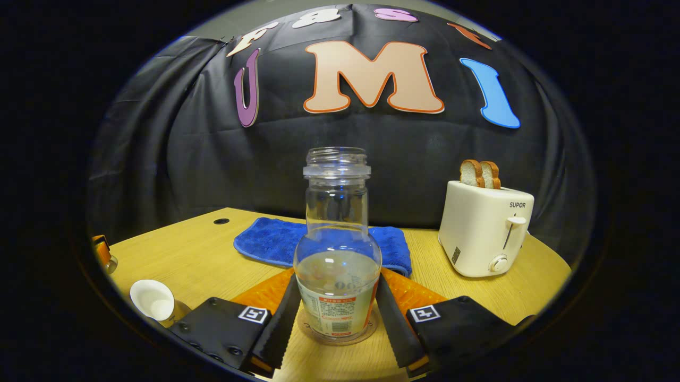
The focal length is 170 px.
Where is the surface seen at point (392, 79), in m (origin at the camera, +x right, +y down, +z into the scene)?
(0.133, -0.343, 0.323)

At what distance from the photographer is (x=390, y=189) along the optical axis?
0.413m

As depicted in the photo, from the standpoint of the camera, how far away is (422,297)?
0.082 m

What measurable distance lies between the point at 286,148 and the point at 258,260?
1.154ft

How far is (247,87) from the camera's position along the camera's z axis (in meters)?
0.407

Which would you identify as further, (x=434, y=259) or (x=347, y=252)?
(x=434, y=259)

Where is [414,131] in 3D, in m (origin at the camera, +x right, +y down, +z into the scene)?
(0.176, -0.177, 0.353)

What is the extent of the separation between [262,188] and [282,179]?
9.6cm

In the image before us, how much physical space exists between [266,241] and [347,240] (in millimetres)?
268

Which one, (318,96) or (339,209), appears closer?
(339,209)

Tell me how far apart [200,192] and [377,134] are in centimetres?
84.4

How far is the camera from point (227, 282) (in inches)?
7.46

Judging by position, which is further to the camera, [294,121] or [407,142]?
[294,121]

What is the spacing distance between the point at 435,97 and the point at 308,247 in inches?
18.07

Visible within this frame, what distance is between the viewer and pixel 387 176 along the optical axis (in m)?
0.405

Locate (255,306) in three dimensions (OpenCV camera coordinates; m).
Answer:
(-0.053, 0.077, 0.072)

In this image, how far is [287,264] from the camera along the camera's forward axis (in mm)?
246

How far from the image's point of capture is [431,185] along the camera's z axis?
0.379 m

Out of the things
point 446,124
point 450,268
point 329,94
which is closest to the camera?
point 450,268

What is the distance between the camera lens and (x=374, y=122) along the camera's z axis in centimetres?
37.3

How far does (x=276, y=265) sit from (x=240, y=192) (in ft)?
1.450

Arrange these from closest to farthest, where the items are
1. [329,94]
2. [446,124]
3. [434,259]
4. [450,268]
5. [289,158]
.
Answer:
[450,268]
[434,259]
[446,124]
[329,94]
[289,158]

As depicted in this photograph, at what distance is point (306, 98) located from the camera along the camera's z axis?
1.296ft
